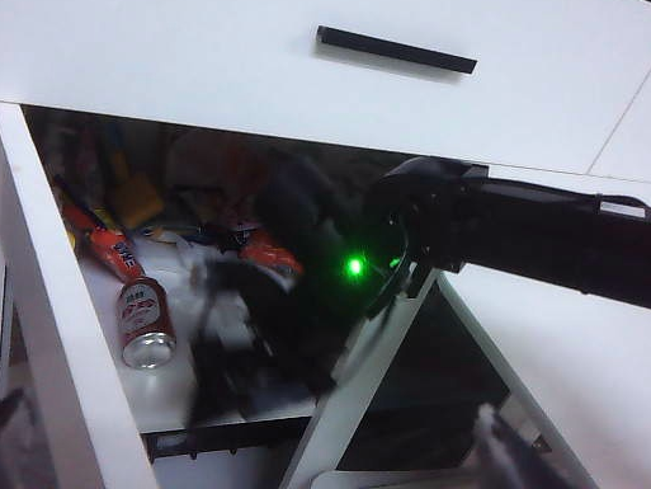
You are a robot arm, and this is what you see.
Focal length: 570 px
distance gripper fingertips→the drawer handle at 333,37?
Close to 37.7 centimetres.

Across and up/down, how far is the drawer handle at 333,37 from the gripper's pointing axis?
The gripper should go 2.4 centimetres to the right and 3.5 centimetres down.

